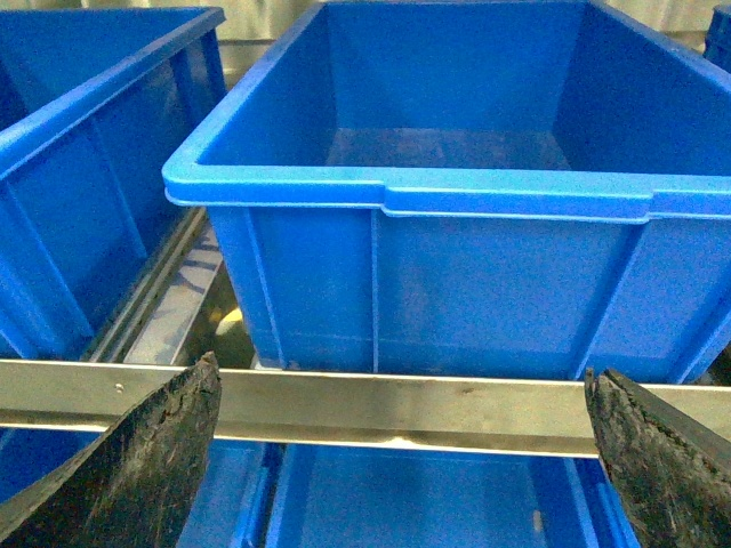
The blue crate at x=446, y=187 lies ahead of the gripper tips, along the gripper axis, by 12.6 cm.
The planar move that aligns the end effector with the blue crate at x=446, y=187 is 2.8 cm right and 0.1 cm up.
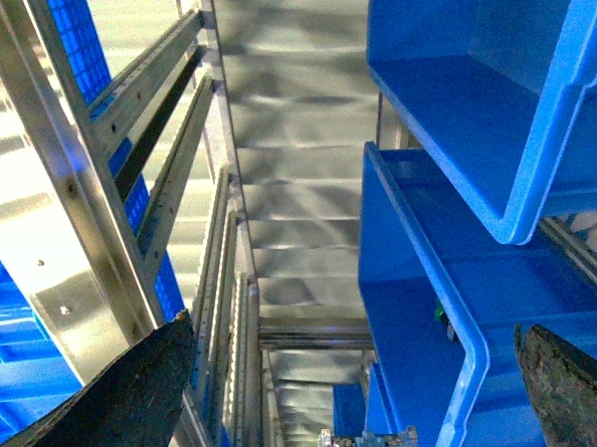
The steel shelf rail at x=70, y=248 lies ahead of the gripper tips, along the gripper axis, by 21.0 cm.
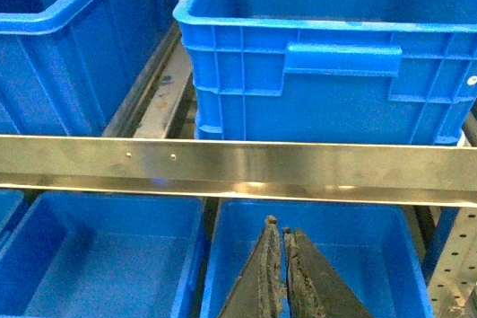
The large blue crate at x=69, y=16 lies ahead of the gripper tips, along the gripper axis, by 32.6 cm.
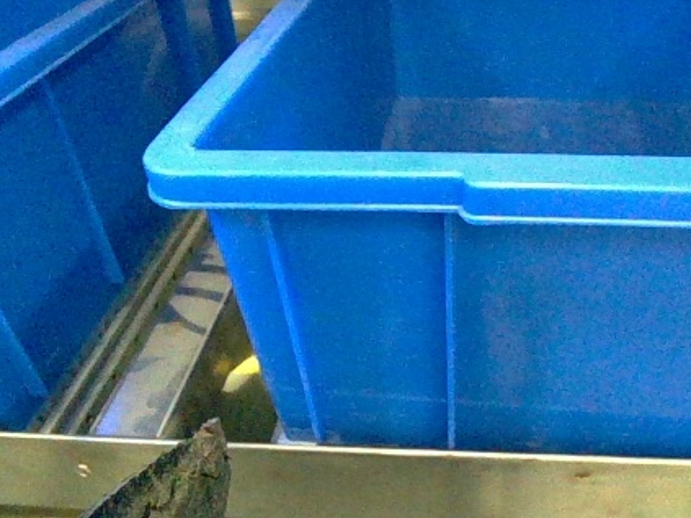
The blue crate at x=551, y=183 lies ahead of the gripper tips, along the gripper axis, by 12.4 cm.
